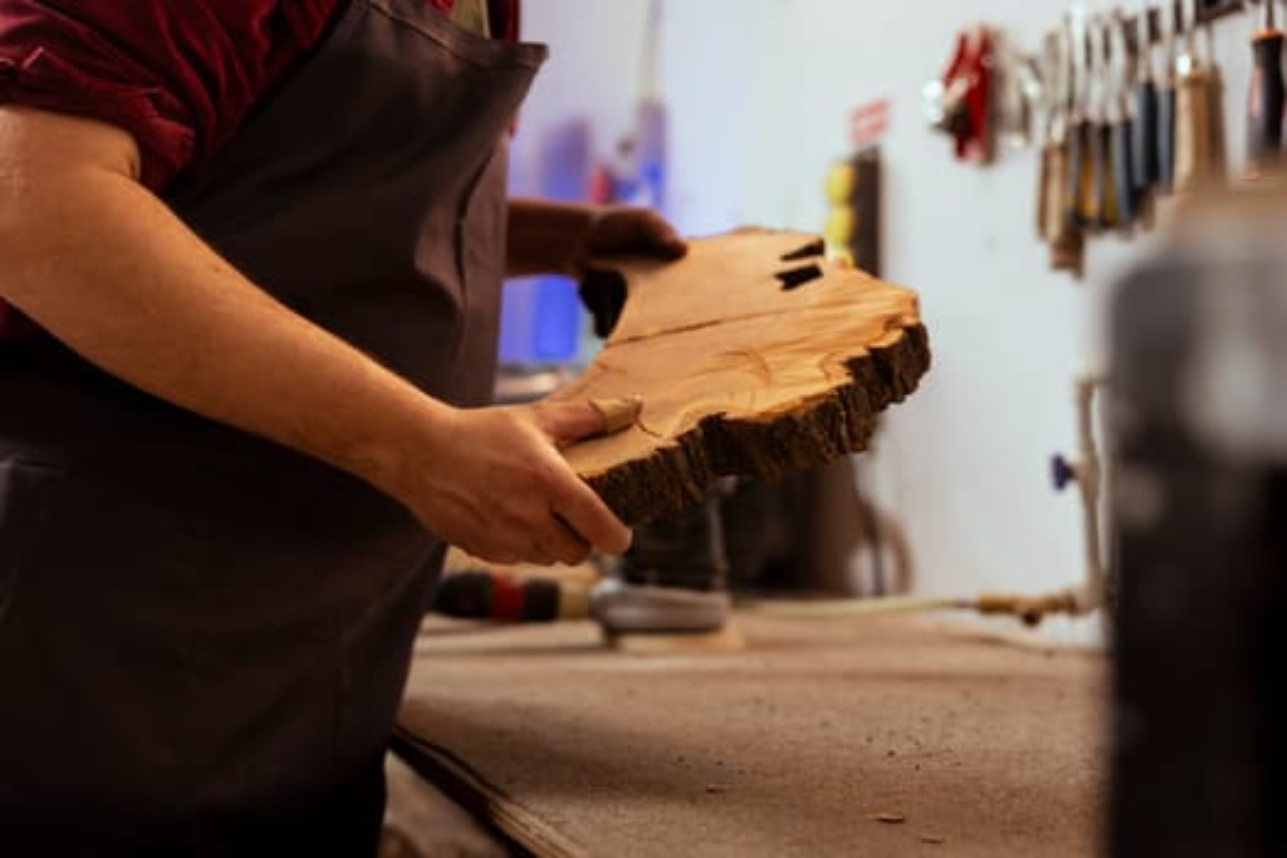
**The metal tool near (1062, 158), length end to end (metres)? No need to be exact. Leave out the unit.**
0.3

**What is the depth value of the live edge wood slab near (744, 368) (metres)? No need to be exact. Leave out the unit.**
1.4

